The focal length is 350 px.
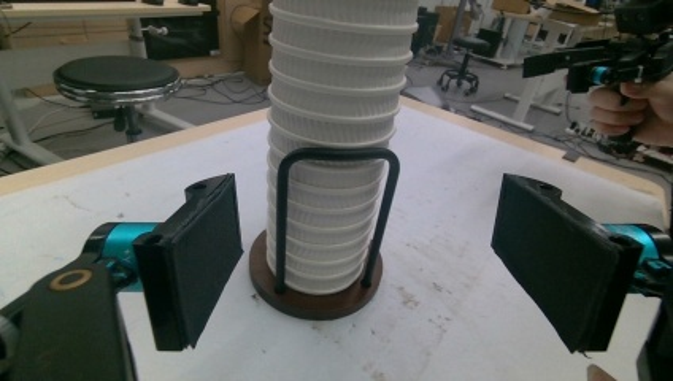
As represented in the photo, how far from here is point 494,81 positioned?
3642mm

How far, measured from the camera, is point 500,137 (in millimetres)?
602

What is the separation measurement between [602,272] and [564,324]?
0.017 m

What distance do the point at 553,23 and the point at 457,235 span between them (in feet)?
8.336

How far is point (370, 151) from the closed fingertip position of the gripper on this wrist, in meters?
0.078

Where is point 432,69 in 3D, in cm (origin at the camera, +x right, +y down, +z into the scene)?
(102.6, -130.2, 368.4)

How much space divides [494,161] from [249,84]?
246.8 cm

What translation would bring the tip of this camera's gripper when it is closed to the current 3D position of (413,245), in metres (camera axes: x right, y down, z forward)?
(0.062, 0.044, 0.210)

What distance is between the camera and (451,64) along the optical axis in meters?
3.708

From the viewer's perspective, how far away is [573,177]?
492mm

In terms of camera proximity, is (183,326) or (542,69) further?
(542,69)

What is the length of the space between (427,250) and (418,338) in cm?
9.8

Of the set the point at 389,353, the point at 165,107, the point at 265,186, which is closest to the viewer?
the point at 389,353

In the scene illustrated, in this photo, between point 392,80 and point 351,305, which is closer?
point 392,80

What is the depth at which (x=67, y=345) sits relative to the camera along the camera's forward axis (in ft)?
0.150

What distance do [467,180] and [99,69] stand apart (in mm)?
1070

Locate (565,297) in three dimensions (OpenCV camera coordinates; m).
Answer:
(0.051, 0.024, 0.076)

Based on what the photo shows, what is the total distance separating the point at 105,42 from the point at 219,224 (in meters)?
1.973

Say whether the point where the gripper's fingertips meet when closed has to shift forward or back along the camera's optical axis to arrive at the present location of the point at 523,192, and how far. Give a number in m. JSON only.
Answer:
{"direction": "back", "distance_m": 0.022}

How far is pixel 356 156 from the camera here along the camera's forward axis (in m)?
0.182

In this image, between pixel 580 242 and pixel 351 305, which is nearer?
pixel 580 242

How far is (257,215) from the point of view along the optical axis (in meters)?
0.334

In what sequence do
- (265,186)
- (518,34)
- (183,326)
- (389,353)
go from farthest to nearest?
(518,34)
(265,186)
(389,353)
(183,326)

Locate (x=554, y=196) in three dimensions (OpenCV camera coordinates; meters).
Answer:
(0.055, 0.001, 0.087)

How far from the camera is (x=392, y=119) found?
0.199 meters

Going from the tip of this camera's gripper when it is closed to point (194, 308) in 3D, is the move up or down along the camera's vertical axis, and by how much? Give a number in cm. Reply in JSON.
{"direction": "down", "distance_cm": 1.8}

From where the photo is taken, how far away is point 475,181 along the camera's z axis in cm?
44.4
